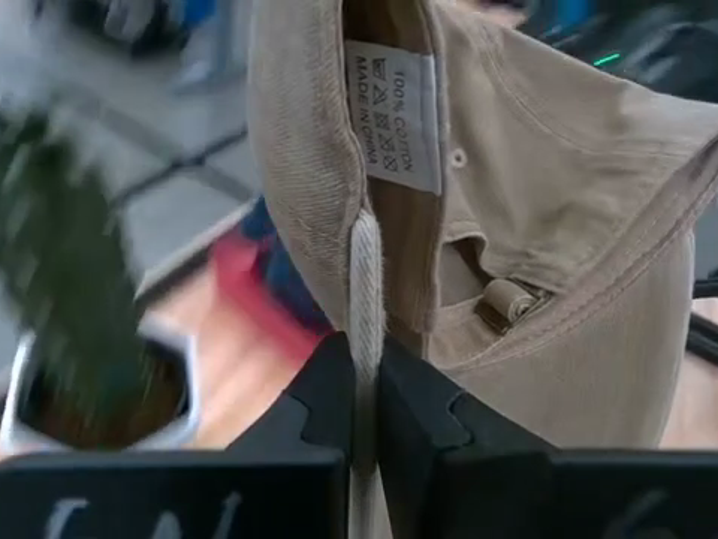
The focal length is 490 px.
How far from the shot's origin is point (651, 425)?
0.189 meters

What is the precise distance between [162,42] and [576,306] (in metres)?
3.581

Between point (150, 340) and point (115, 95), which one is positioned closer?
point (150, 340)

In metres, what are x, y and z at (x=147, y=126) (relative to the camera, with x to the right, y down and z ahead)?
(-1.118, -0.754, 2.462)

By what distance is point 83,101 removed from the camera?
248.5cm

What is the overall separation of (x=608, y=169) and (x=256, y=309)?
0.439 m

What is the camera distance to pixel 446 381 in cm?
8.1

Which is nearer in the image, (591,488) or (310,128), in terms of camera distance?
(591,488)

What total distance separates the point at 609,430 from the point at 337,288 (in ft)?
0.435

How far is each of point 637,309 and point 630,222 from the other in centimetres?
3.1

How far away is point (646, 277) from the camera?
0.177m

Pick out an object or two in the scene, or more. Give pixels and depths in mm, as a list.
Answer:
- white pot [172,428]: 337 mm

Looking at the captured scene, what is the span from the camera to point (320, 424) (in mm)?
65

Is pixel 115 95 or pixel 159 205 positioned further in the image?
pixel 115 95

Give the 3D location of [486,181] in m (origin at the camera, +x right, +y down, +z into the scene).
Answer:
(0.045, -0.031, 0.178)

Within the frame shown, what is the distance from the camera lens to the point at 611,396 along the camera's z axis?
183 mm

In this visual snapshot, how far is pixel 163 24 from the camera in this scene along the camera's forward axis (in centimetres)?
304.8

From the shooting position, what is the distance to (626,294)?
0.577 ft
